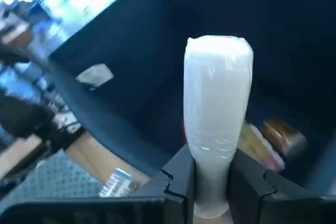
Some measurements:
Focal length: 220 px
How much jaw opening does the white wrapped cylinder @ (217, 99) require? A rough figure will do. Write numbers in words. -> Twenty-two millimetres
